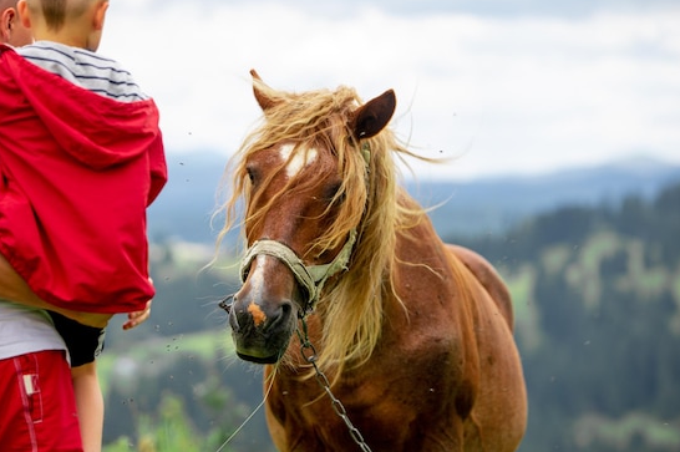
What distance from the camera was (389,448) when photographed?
8.50 m

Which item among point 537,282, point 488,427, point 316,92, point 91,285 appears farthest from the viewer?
point 537,282

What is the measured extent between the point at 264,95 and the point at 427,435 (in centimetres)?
168

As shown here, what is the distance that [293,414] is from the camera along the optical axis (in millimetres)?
8706

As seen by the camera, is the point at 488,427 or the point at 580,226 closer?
the point at 488,427

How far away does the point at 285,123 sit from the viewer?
23.8 ft

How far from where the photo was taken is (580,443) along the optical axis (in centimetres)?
6287

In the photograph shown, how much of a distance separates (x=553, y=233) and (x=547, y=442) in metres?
15.2

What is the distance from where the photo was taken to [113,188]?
5246mm

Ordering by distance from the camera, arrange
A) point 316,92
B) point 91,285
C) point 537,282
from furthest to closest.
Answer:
point 537,282, point 316,92, point 91,285

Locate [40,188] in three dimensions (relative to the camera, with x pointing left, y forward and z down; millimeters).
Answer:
(759, 5147, -95)

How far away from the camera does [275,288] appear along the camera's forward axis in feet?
21.0

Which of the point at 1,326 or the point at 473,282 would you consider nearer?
the point at 1,326

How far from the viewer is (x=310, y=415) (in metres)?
8.52

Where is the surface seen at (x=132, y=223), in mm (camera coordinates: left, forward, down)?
(537, 5262, -6)

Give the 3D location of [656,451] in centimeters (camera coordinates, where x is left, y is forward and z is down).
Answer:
(-883, 5670, 628)

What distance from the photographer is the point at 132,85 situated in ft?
18.0

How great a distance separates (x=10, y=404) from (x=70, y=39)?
1.00m

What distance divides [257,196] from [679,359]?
6207cm

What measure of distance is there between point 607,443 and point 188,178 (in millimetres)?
55218

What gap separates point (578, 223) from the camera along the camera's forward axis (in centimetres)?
7676

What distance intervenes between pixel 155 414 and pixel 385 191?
20.9 m

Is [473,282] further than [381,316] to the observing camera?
Yes
